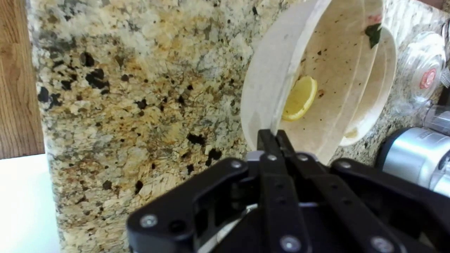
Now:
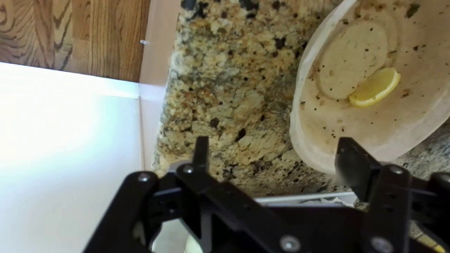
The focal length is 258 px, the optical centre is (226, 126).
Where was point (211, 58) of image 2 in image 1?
[80, 134]
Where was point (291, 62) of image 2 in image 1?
[159, 115]
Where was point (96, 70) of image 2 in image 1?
[9, 151]
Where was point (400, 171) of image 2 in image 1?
on the gripper
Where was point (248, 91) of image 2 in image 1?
[129, 149]
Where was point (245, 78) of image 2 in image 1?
[122, 140]
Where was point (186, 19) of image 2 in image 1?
[44, 109]
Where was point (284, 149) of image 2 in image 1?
hidden
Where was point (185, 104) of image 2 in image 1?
[70, 179]
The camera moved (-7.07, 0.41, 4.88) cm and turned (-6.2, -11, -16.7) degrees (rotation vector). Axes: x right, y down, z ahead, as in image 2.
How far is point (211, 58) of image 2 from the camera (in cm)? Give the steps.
In image 1: (80, 134)
Lens distortion: small
Corrected for the turn = (80, 134) rotated by (6.2, 11, 16.7) degrees = (145, 74)
Shift in x = 145 − 211 = -66 px
Pixels from centre = 145 − 226 = -81 px
Depth = (focal length × move right − pixels from centre × move ahead) ÷ shift = (258 × (-7.07) − (-81) × 4.88) ÷ (-66) = (-1824.06 − (-395.28)) ÷ (-66) = -1428.78 ÷ (-66) = 21.6 cm
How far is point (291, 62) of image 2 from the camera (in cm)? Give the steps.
In image 1: (159, 115)
Lens distortion: small
Corrected for the turn = (159, 115) rotated by (6.2, 11, 16.7) degrees = (219, 76)
Shift in x = 219 − 291 = -72 px
Pixels from centre = 219 − 226 = -7 px
Depth = (focal length × move right − pixels from centre × move ahead) ÷ shift = (258 × (-7.07) − (-7) × 4.88) ÷ (-72) = (-1824.06 − (-34.16)) ÷ (-72) = -1789.9 ÷ (-72) = 24.9 cm
